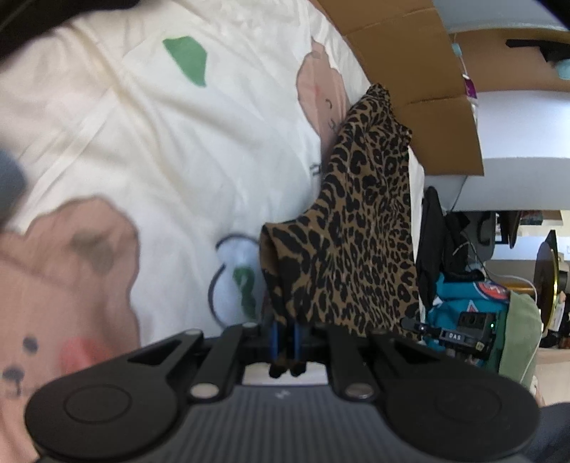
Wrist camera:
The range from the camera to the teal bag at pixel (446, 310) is 670 millimetres.
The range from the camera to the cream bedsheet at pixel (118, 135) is 126 millimetres.
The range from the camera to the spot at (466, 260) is 885 millimetres.
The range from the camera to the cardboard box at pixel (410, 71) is 419 millimetres.
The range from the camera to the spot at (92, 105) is 108 millimetres.
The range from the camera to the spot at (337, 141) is 289 millimetres.
